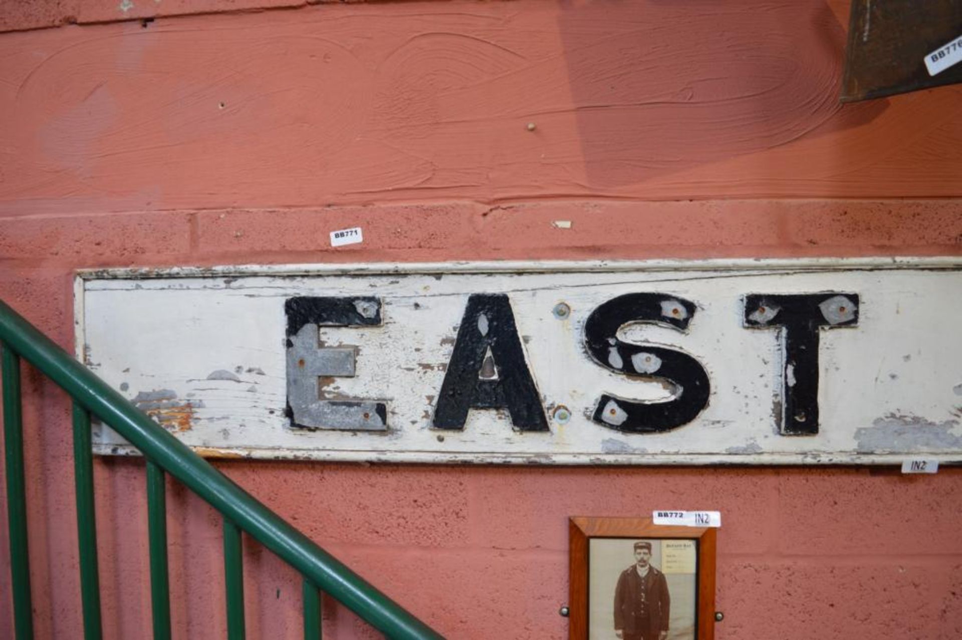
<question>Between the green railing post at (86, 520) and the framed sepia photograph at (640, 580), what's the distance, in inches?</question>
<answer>37.1 inches</answer>
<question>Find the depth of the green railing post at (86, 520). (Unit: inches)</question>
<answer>41.8 inches</answer>
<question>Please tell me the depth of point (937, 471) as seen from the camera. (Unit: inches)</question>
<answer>44.5 inches</answer>
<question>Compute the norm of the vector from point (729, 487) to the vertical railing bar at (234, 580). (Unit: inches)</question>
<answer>33.8 inches</answer>
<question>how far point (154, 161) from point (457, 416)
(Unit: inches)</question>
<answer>29.1 inches</answer>
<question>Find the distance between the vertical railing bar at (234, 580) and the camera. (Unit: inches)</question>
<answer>41.8 inches</answer>
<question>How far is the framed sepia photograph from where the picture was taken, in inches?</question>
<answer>45.8 inches</answer>
